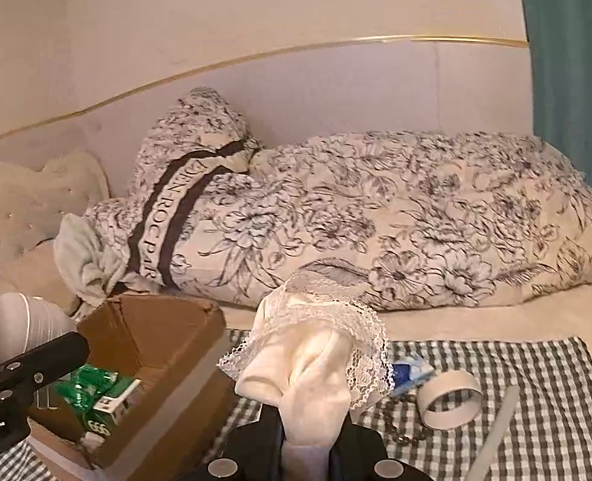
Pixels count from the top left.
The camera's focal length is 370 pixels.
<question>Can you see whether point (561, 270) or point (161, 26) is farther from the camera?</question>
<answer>Point (161, 26)</answer>
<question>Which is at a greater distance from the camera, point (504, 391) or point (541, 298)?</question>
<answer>Point (541, 298)</answer>
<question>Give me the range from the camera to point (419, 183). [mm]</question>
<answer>About 817 mm</answer>
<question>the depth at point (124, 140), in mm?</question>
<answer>About 1686 mm</answer>
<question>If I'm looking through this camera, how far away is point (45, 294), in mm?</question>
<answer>About 779 mm</answer>
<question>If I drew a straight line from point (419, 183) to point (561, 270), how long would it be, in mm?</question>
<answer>About 370 mm</answer>
